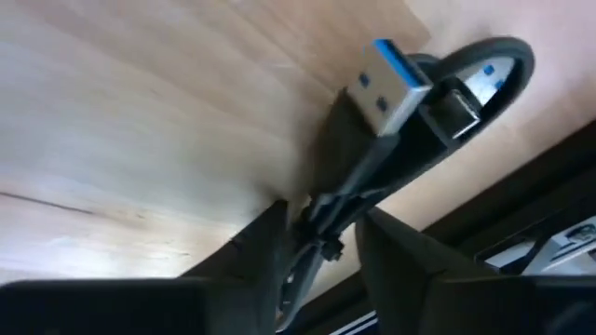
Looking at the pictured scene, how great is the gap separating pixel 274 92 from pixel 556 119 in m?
0.10

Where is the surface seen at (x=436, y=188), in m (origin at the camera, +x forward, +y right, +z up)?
(0.116, 0.054, -0.008)

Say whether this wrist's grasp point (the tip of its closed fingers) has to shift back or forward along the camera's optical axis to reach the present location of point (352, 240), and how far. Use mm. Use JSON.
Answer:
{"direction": "forward", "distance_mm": 27}

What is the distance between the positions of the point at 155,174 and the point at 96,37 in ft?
0.12

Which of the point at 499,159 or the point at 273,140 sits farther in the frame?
the point at 499,159

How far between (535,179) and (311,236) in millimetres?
91

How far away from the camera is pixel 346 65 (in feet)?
0.23

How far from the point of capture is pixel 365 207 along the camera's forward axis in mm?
90

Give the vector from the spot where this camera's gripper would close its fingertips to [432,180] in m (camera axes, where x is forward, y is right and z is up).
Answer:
(0.003, 0.039, 0.013)

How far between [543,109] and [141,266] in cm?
15.0

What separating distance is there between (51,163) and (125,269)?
5.6 cm

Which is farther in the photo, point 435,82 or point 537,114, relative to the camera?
point 537,114

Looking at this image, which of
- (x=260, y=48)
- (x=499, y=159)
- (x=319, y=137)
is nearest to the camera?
(x=260, y=48)

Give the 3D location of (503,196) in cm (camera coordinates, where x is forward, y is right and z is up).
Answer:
(12.2, 8.4, -1.2)

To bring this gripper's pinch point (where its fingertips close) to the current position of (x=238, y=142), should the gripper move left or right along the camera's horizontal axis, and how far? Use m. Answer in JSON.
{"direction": "left", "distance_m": 0.026}

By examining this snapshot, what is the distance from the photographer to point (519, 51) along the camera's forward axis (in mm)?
63

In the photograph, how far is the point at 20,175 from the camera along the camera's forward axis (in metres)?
0.07

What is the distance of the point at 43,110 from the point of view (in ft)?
0.21

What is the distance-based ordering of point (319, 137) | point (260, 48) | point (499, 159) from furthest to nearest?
1. point (499, 159)
2. point (319, 137)
3. point (260, 48)

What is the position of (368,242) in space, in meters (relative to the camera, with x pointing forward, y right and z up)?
(0.088, 0.021, -0.022)

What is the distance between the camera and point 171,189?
0.291 ft

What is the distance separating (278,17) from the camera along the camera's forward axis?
6.0 cm

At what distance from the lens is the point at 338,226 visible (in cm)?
9.7

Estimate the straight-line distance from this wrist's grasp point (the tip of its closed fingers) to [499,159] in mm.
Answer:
68

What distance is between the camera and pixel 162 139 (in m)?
0.08

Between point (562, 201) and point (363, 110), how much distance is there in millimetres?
95
